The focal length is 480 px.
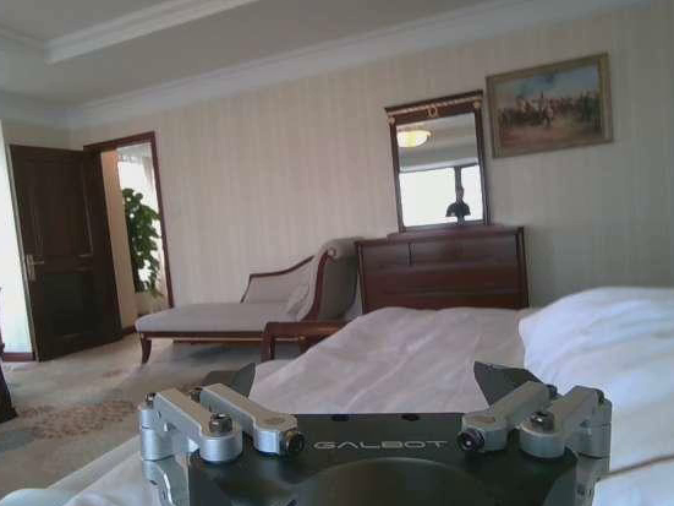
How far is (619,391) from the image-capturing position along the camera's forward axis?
424 millimetres

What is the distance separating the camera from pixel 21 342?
4193mm

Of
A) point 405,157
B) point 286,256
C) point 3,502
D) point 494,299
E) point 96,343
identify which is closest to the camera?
point 3,502

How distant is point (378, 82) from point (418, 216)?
1.063 metres

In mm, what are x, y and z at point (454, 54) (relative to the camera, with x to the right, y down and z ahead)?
(842, -1422, 3474)

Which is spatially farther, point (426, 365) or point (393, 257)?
point (393, 257)

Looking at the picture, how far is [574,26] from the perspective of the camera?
125.64 inches

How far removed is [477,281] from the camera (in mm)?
3100

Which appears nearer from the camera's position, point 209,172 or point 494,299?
point 494,299

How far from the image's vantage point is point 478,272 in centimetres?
309.4

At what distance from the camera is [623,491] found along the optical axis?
333mm

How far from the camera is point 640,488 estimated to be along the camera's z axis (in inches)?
12.65

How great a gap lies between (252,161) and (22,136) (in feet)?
6.839

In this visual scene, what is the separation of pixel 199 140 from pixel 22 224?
1.672 m

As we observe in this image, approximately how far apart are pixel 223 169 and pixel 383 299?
1.897 m

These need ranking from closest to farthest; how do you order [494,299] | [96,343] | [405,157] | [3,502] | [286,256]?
1. [3,502]
2. [494,299]
3. [405,157]
4. [286,256]
5. [96,343]

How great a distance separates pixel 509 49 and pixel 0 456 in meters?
3.818

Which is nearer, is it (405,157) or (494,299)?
(494,299)

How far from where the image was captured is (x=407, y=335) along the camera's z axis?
1467 mm

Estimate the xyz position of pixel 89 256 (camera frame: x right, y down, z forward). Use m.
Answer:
(-2.379, 0.037, 4.636)

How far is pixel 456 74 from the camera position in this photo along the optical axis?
11.423ft

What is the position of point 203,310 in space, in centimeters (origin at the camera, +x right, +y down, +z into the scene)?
(-108.2, 46.8, 391.1)

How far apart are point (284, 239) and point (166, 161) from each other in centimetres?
137.3
